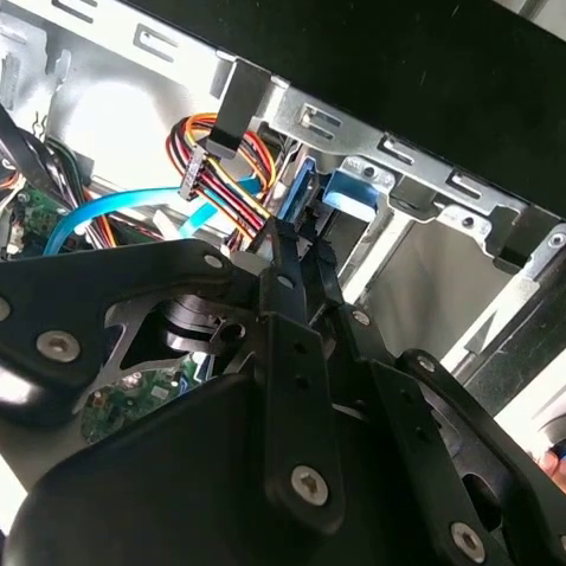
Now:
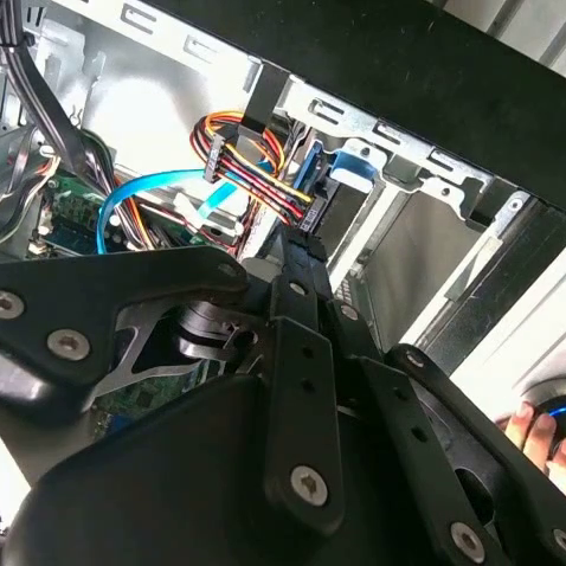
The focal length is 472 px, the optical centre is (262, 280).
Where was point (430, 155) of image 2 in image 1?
[450, 178]
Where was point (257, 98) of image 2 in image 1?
[230, 106]
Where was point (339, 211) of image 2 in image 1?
[334, 242]
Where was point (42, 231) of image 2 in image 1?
[10, 250]
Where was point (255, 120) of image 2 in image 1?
[227, 133]
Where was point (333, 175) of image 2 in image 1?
[326, 200]
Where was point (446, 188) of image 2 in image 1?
[469, 218]
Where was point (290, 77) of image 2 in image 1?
[272, 79]
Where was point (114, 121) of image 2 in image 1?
[91, 130]
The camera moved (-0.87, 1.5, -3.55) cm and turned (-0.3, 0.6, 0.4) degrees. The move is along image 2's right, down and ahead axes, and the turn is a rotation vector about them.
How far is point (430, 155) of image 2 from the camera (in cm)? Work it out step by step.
Same point in image 1: (450, 178)
Lens distortion: small
With the camera's turn undone = (450, 178) rotated by (0.3, -0.6, -0.4) degrees = (444, 175)
Disparity in y = 175 - 155 = 20 px
Pixels from centre = 175 - 280 = -105 px
Depth = (focal length * move down - pixels from centre * move ahead) / disparity = (472 * 1.5 - (-105) * (-3.55)) / 20 = (708 - 372.75) / 20 = 335.25 / 20 = 16.8 cm
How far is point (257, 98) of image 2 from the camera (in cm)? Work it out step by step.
Same point in image 1: (230, 106)
Lens distortion: small
With the camera's turn undone = (230, 106) rotated by (0.3, -0.6, -0.4) degrees = (224, 103)
Disparity in x = 224 - 257 = -33 px
Pixels from centre = 224 - 262 = -38 px
Depth = (focal length * move right - pixels from centre * move ahead) / disparity = (472 * (-0.87) - (-38) * (-3.55)) / (-33) = (-410.64 - 134.9) / (-33) = -545.54 / (-33) = 16.5 cm
